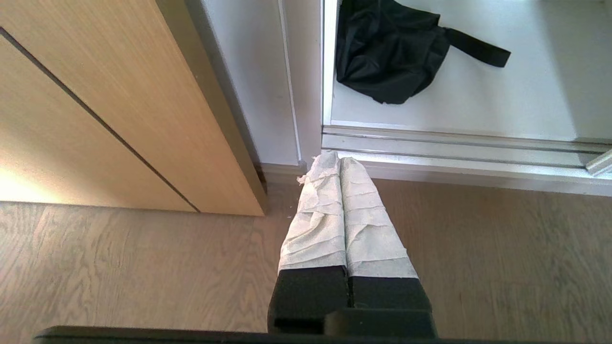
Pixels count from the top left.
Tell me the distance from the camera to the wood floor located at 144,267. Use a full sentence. By my estimate, the wood floor located at 144,267 is 703 millimetres from the camera.
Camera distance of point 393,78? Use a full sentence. From the viewpoint of this photo, point 393,78 is 723 millimetres away.
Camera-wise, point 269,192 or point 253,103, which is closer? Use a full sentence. Between point 253,103 and point 269,192, the nearer to the camera turns out to be point 253,103.
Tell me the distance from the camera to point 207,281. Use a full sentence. Point 207,281 is at a depth of 688 millimetres.
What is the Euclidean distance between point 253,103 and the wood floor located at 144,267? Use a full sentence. The direct distance between point 253,103 and the wood floor located at 144,267 works out to 466 millimetres.
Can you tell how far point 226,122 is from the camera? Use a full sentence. Measured from the camera, point 226,122 is 419 millimetres away.
